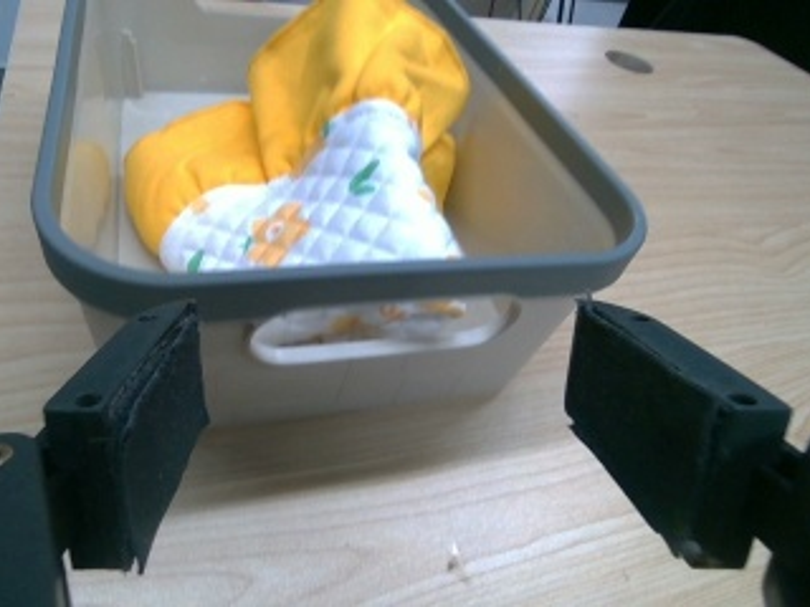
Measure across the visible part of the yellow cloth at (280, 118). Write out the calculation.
Actual size ~ 16.3 cm
Edges: (135, 144), (466, 85)
Size in pixels = sqrt((466 - 135)**2 + (144 - 85)**2) = 336 px
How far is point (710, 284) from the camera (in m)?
0.32
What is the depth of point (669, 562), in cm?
20.2
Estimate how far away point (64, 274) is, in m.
0.14
